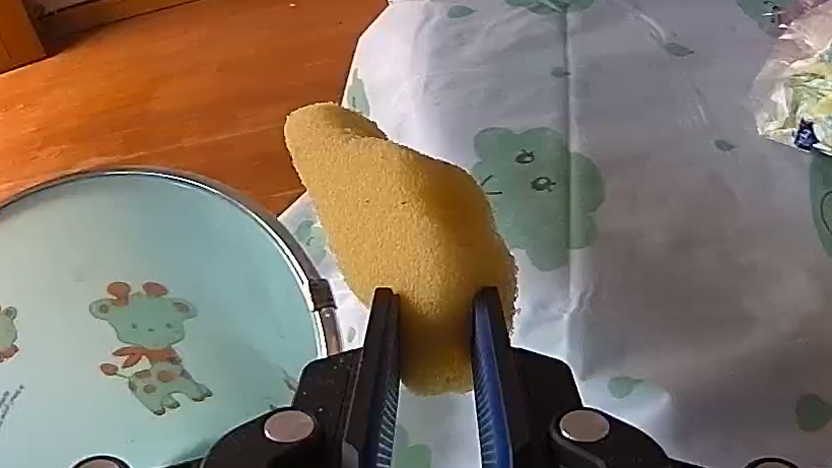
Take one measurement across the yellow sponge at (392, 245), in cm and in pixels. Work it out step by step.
Real span ~ 3.4 cm
Edge pixels: (341, 270), (486, 201)
Span in pixels = sqrt((486 - 341)**2 + (270 - 201)**2) = 161 px
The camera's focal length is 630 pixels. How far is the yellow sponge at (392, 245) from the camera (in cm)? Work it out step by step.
Distance = focal length * real span / span in pixels = 630 * 3.4 / 161 = 13.3 cm
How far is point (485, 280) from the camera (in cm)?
12.0
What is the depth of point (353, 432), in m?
0.08
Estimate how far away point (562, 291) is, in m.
0.18
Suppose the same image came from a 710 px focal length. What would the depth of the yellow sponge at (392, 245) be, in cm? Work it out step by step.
Distance = focal length * real span / span in pixels = 710 * 3.4 / 161 = 15.0 cm
